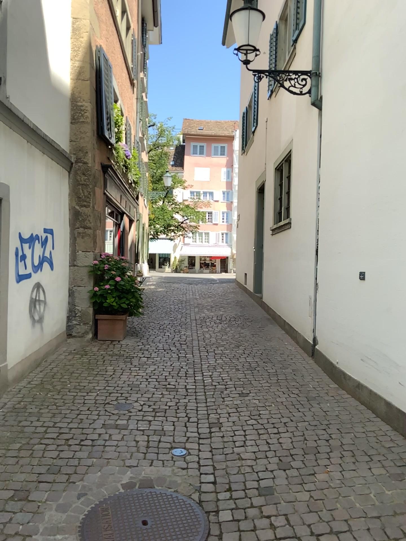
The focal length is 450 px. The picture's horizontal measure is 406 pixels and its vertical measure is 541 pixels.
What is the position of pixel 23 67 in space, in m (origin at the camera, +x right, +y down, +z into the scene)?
(-1.94, -2.16, 4.83)

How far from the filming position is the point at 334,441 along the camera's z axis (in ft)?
11.3

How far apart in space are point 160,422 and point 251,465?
3.28 feet

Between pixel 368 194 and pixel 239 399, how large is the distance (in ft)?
7.60

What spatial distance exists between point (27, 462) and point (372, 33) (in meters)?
4.61

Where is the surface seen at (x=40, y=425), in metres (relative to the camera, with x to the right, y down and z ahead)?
(-1.35, 1.29, 3.71)

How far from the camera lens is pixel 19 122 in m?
4.59

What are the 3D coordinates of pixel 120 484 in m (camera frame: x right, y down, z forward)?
(-0.54, 1.40, 2.94)

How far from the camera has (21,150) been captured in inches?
188

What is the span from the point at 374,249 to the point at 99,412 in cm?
287

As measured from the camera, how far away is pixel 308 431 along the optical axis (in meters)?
3.66

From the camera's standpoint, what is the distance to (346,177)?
472 cm

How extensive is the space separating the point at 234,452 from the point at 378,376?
1.46 meters

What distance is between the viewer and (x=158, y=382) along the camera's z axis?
4902mm

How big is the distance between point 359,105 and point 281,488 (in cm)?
355

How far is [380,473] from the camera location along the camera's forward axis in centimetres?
298

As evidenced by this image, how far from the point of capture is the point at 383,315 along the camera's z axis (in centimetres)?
387

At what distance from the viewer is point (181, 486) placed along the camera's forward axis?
2939 mm
